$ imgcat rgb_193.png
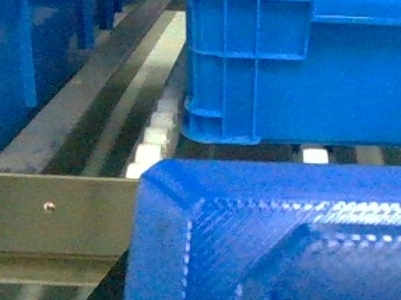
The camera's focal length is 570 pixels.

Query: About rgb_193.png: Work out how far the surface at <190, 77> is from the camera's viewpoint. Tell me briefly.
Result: About 0.491 m from the camera.
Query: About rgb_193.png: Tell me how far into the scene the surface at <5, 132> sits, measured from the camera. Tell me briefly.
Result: Around 0.520 m.
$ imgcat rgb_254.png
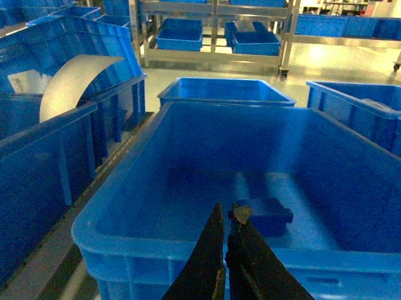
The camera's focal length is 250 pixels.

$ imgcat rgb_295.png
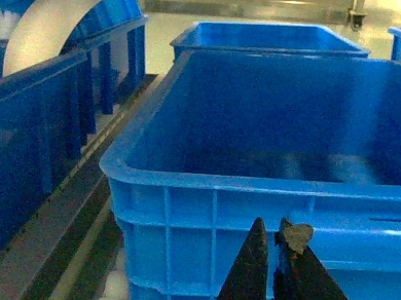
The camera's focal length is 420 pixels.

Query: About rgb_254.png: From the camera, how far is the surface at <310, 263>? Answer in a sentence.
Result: It's 0.147 m away.
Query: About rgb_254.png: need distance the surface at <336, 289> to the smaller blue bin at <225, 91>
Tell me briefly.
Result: Around 0.881 m, point to point.
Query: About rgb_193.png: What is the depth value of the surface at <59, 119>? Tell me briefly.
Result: Depth: 0.514 m.
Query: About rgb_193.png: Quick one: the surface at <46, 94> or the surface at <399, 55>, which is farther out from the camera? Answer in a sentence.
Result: I think the surface at <46, 94>.
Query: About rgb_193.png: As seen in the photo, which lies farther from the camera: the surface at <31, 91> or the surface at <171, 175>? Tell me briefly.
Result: The surface at <31, 91>, by depth.
